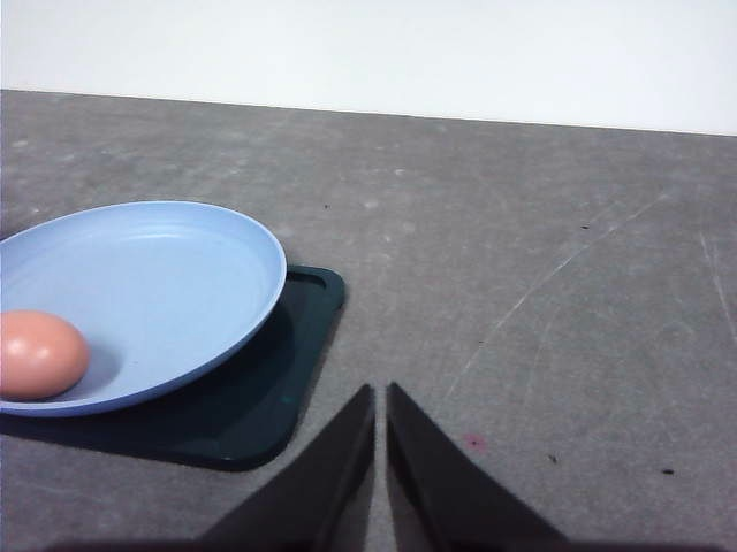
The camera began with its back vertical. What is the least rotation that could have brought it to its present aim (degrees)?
34
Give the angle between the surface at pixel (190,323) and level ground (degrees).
4
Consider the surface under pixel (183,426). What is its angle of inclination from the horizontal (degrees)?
1
